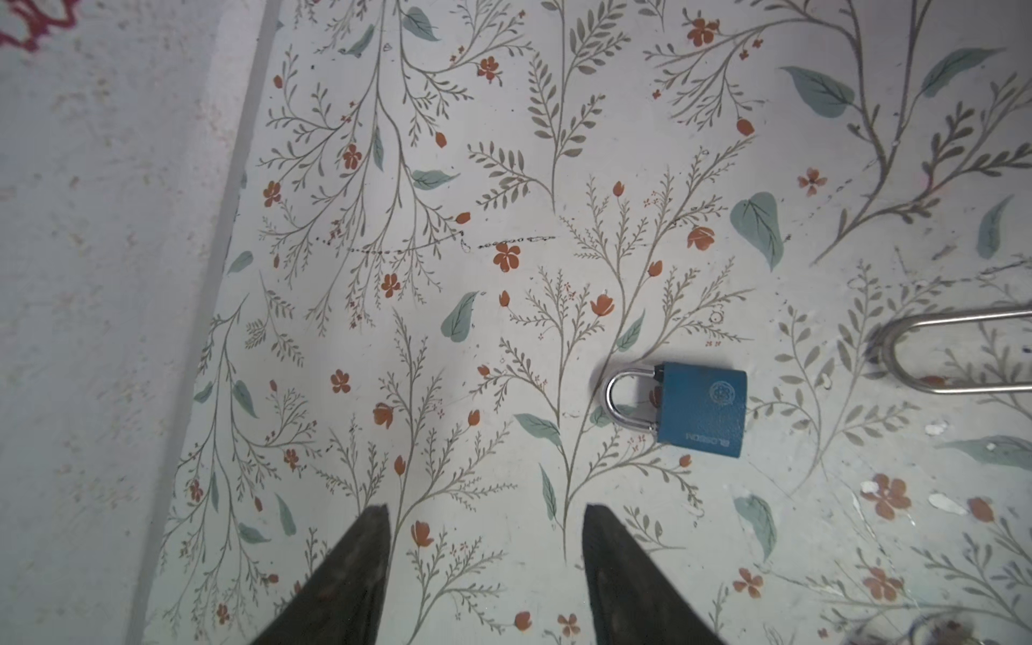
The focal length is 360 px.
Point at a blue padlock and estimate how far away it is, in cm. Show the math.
Location: (700, 420)
Endpoints: (670, 443), (679, 364)
Size in pixels = sqrt((679 - 670)^2 + (443 - 364)^2) = 80 px
Actual size: about 3.6 cm
Depth = focal length * actual size / size in pixels = 360 * 3.6 / 80 = 16.2 cm
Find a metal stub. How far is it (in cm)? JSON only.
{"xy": [897, 328], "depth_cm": 15.5}
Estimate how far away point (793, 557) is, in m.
0.167
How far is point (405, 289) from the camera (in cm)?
23.8
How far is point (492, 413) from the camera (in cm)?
21.7
